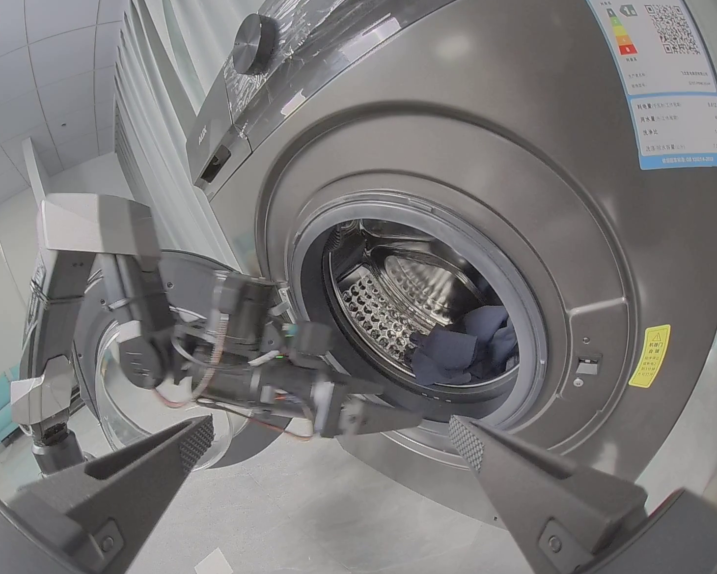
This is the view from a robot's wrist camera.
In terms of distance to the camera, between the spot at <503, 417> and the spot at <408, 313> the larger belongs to the spot at <408, 313>.
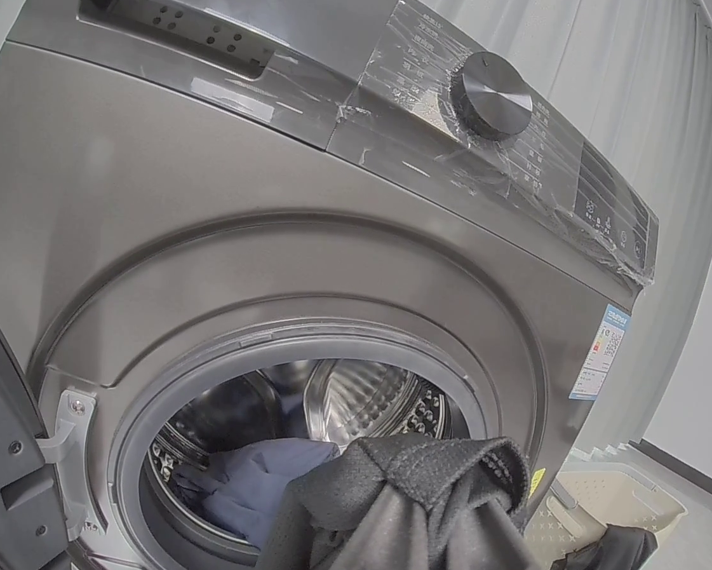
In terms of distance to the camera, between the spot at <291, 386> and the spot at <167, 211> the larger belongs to the spot at <291, 386>.
